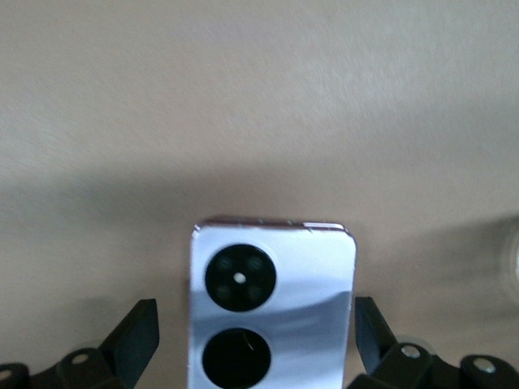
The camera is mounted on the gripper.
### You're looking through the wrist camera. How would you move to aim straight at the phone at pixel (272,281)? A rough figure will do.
Approximately 1 centimetre to the right and 2 centimetres up.

